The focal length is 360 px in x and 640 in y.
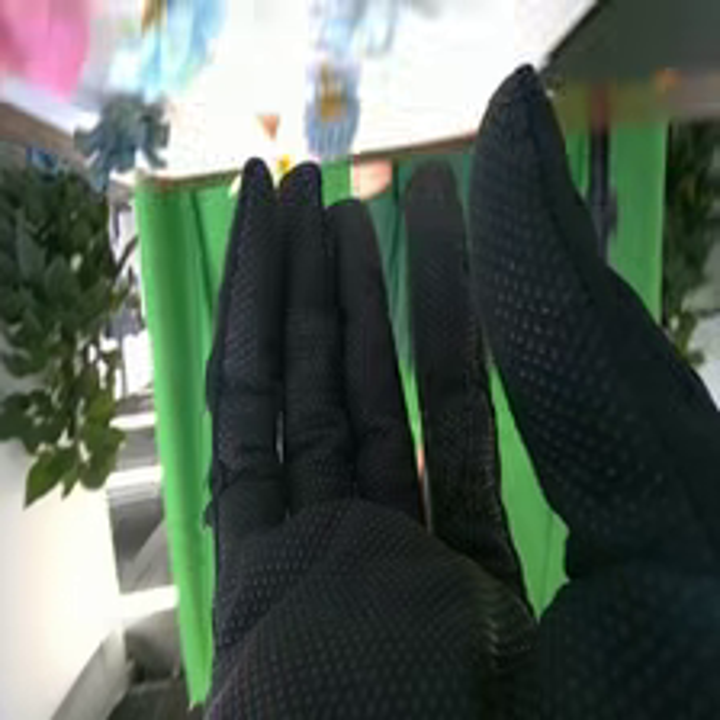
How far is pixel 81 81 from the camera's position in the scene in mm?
171

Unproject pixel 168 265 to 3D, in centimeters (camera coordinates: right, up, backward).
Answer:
(-66.8, 17.9, -124.0)

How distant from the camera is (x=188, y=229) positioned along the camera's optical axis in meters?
1.263

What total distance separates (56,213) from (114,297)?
0.390m

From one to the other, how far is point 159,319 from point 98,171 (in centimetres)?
117.6

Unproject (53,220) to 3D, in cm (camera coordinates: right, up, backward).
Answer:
(-183.3, 45.8, -212.5)

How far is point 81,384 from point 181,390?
1.611 meters

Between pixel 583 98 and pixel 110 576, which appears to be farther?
pixel 110 576

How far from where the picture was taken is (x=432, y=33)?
176 millimetres

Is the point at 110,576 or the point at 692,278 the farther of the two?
the point at 110,576

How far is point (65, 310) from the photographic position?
7.131 feet

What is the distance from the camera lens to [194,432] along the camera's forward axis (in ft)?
4.298

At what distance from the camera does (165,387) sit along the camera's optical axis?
4.150ft

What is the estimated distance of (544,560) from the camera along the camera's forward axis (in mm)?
1365

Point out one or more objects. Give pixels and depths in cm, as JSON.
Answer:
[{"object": "pink flower", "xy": [46, 40], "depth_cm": 13.3}]

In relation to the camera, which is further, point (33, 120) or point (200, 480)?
point (200, 480)

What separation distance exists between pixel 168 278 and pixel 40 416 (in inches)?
64.20

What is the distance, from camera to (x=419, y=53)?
0.190 m
